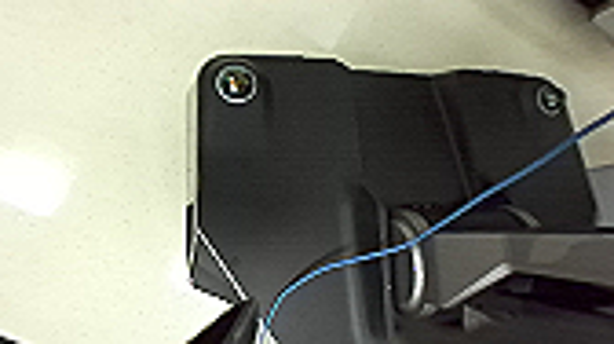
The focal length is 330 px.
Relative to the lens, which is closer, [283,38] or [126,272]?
[126,272]

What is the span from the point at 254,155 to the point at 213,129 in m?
0.06

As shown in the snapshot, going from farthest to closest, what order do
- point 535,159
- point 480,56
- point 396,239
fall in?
point 480,56 → point 535,159 → point 396,239

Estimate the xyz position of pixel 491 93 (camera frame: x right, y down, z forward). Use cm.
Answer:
(31.8, -13.6, 57.1)

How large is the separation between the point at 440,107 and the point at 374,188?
0.20 m

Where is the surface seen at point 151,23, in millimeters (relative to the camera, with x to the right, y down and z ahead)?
(-338, -323, 721)

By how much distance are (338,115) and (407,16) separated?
1.980ft

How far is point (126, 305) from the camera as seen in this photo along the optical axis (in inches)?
24.86

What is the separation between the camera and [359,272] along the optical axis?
0.41 metres

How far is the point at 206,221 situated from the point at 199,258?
4.3cm

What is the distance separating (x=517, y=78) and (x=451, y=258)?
0.44m

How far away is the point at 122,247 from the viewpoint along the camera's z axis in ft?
2.11

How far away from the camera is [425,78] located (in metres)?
0.59

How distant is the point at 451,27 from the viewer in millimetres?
945

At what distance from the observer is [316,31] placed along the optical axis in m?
0.83

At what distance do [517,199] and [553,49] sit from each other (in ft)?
2.60

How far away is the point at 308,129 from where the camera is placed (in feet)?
1.49

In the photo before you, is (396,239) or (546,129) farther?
(546,129)

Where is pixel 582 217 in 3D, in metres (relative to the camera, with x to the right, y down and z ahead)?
(0.459, 0.076, 0.550)

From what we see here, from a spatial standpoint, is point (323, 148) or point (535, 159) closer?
point (323, 148)

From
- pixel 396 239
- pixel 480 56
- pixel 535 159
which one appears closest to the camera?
pixel 396 239

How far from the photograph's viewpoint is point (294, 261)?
400 millimetres

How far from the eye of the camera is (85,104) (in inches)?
26.11
